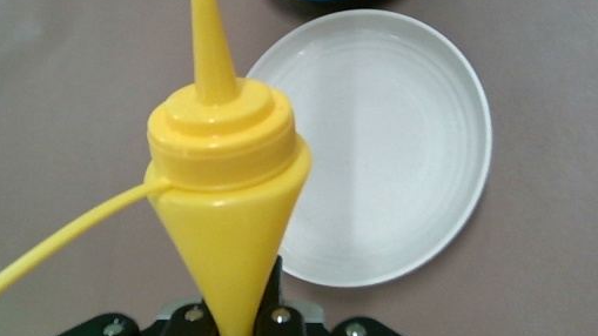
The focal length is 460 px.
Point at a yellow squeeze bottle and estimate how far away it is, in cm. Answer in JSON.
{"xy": [229, 153], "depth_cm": 10.1}
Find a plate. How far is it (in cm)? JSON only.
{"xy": [391, 112], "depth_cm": 33.1}
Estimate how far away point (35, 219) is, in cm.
48.9
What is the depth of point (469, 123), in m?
0.294
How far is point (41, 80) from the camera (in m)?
0.547
